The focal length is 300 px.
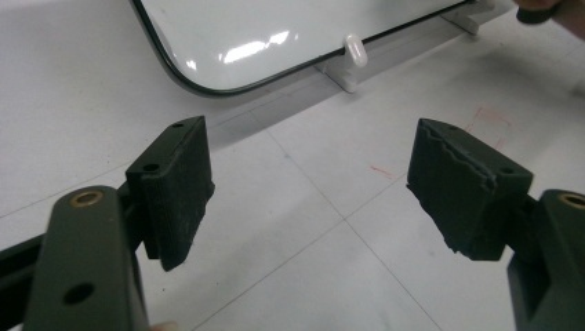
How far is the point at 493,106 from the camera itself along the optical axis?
9.18 inches

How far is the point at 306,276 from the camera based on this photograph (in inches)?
5.55

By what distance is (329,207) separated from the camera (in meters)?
0.16

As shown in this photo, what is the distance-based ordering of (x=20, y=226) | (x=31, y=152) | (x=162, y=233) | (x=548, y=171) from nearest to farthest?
(x=162, y=233), (x=20, y=226), (x=31, y=152), (x=548, y=171)

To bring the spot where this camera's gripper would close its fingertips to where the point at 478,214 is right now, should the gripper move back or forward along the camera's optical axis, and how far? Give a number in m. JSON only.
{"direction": "back", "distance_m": 0.030}

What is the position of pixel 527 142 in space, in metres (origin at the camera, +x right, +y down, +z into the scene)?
(0.170, -0.017, 0.215)

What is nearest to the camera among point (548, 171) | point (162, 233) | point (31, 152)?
point (162, 233)

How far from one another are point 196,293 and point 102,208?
0.250 ft

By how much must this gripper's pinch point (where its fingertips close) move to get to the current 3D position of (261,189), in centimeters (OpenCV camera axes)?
(-2.2, 1.8, 5.7)

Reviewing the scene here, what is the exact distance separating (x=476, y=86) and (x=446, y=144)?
197 millimetres

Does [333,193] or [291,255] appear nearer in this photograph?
[291,255]

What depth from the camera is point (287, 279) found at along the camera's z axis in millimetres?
139

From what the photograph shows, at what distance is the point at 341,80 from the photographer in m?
0.22

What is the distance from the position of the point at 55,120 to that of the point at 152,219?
5.76 inches

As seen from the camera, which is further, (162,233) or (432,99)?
(432,99)

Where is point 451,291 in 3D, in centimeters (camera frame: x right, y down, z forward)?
(7.8, 6.1, 14.5)

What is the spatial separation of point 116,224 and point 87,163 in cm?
12.0

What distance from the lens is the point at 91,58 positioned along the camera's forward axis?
0.21m

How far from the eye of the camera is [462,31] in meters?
0.29

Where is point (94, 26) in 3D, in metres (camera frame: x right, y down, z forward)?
(-0.152, -0.107, 0.228)

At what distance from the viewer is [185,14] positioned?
0.487ft

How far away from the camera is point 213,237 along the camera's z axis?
0.15m

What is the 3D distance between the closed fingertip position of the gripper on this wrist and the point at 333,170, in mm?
74

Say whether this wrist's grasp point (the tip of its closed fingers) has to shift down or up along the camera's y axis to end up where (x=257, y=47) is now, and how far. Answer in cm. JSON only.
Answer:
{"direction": "up", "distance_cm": 6.2}

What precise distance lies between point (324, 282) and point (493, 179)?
9.1 centimetres

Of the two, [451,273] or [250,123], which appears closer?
[451,273]

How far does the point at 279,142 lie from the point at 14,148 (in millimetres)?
144
